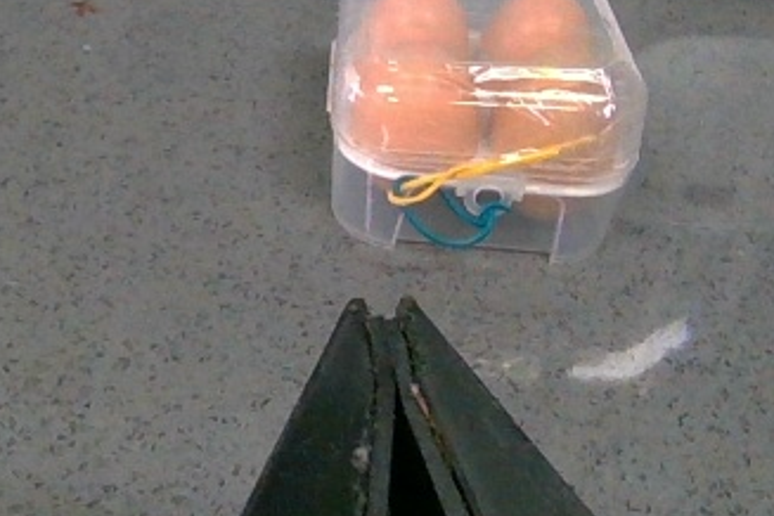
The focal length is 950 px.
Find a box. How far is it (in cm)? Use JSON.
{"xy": [486, 95], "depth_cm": 29.9}
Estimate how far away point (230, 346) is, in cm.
27.5
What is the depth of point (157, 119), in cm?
37.1
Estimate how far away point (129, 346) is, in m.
0.273
